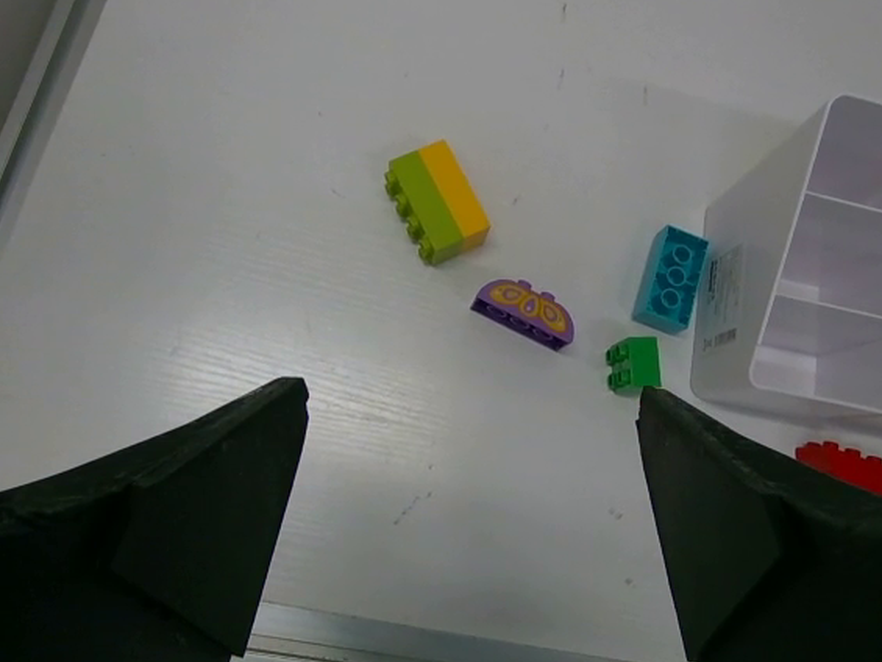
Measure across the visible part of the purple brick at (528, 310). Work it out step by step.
Physical size ≈ 6.0 cm
Endpoints: (482, 287), (573, 332)
Size in pixels = √((573 − 482)² + (332 − 287)²) = 102 px
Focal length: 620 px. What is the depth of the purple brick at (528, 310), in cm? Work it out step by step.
Distance = focal length × physical size / size in pixels = 620 × 6.0 / 102 = 36.5 cm
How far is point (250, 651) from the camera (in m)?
0.334
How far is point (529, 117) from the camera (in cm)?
42.7
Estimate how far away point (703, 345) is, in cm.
39.6
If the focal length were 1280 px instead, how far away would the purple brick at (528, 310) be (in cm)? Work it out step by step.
Distance = focal length × physical size / size in pixels = 1280 × 6.0 / 102 = 75.3 cm
